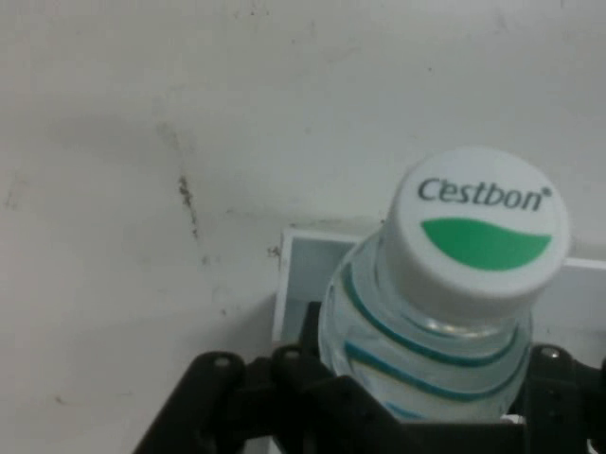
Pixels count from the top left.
Query: Which is the far one, the spot at (315, 228) or the spot at (472, 44)?
Result: The spot at (472, 44)
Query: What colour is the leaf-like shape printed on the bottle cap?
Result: The shape on the cap is green.
Query: is the camera less than 70 cm away from the spot at (13, 192)
(yes/no)
Result: Yes
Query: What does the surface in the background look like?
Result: It is a pale, whitish surface with some dark scuffs and specks on it.
Query: If I'm looking through this camera, how far away is the box at (298, 269)? [cm]
Result: 25.4 cm
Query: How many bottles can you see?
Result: There is one bottle.
Query: Could you figure out which of the spot at (169, 184) and the spot at (474, 23) is farther away?
Result: The spot at (474, 23)
